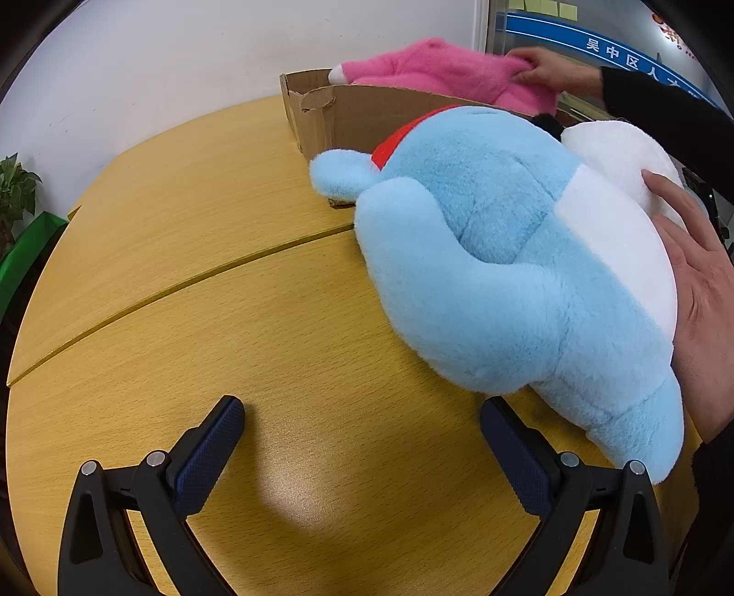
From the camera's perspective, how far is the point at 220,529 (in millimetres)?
77

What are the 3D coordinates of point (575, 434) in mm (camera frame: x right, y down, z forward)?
(101, 56, 98)

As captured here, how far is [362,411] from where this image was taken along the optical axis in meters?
0.11

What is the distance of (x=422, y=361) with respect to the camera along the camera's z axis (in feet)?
0.40

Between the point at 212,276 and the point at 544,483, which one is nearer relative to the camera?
the point at 544,483

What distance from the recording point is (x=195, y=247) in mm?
171

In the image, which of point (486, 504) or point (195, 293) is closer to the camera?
point (486, 504)

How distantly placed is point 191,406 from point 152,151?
1.917 ft

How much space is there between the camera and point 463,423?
10.6cm

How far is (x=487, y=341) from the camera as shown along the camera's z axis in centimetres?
6.3

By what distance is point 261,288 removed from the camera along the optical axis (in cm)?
14.8

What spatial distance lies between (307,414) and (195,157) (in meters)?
0.39

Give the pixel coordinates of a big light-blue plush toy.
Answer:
(482, 256)

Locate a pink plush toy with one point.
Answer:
(441,68)

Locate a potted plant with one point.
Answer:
(14, 192)

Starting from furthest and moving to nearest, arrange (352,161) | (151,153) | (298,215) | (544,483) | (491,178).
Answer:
1. (151,153)
2. (298,215)
3. (352,161)
4. (491,178)
5. (544,483)

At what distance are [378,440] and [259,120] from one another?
1.737 feet

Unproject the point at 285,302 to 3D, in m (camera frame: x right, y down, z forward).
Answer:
(-0.041, -0.007, 0.142)

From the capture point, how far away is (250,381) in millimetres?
116

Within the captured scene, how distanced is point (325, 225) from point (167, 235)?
0.444 ft

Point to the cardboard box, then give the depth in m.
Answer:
(349, 119), 0.139 m
